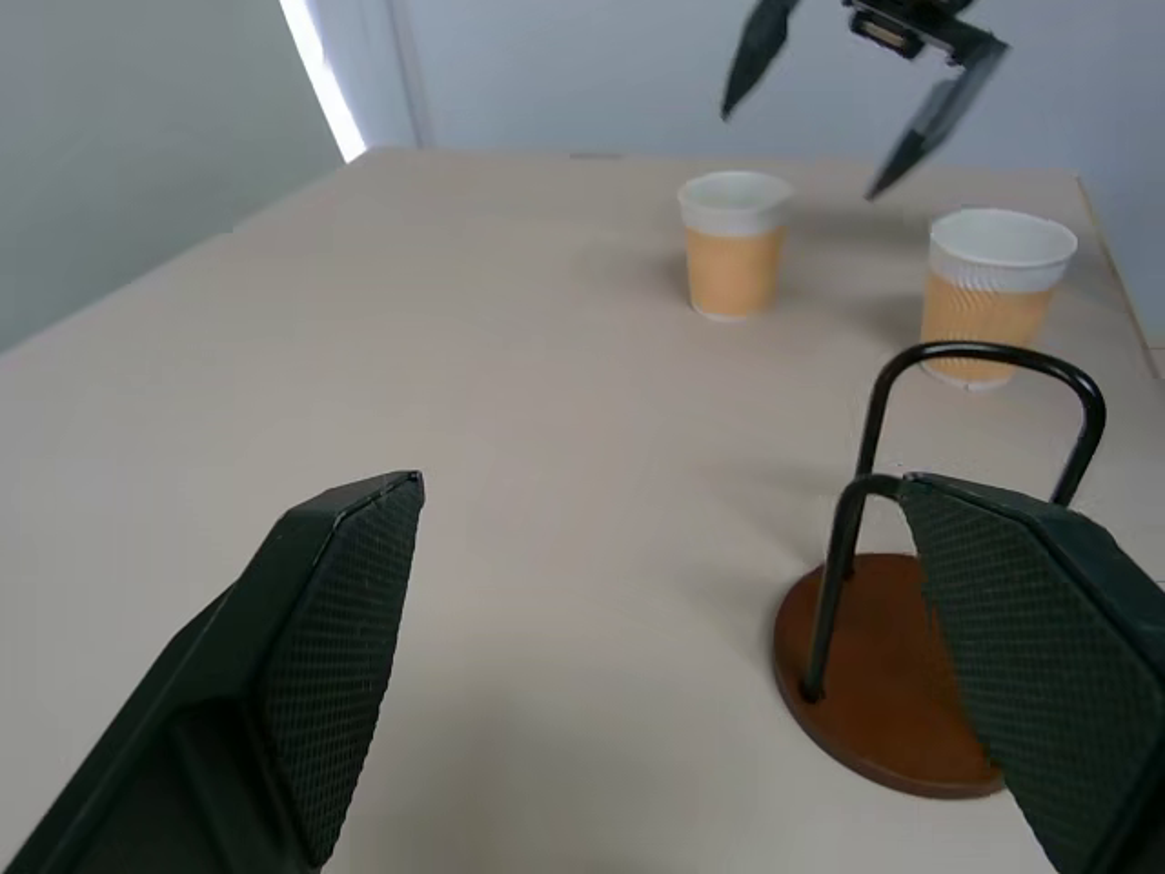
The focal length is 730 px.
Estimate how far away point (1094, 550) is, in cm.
7.1
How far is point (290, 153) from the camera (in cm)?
88.8
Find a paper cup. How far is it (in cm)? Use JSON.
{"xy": [734, 213], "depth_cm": 42.4}
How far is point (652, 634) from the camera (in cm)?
28.5
